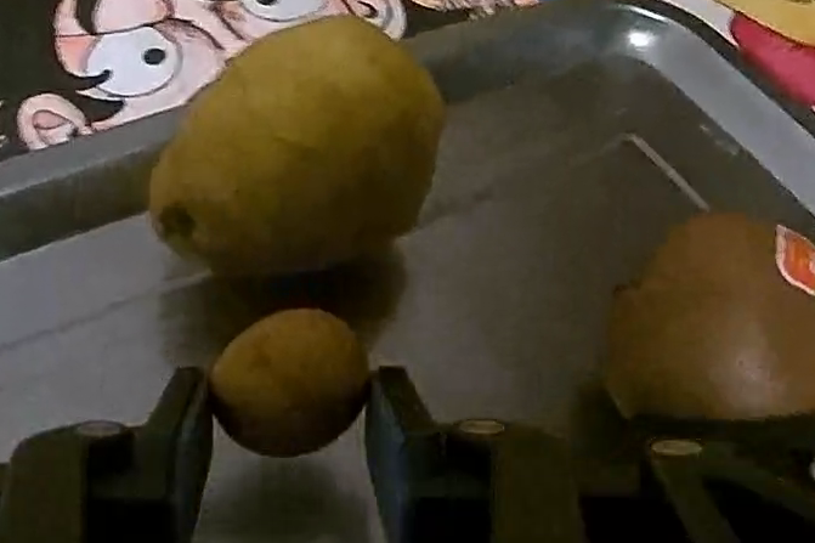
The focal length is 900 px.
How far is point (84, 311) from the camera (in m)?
0.21
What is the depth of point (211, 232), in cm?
18.6
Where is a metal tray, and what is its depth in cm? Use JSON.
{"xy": [6, 304], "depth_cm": 20.5}
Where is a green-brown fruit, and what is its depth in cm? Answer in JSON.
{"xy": [303, 160], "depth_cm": 18.4}
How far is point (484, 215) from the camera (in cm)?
23.6
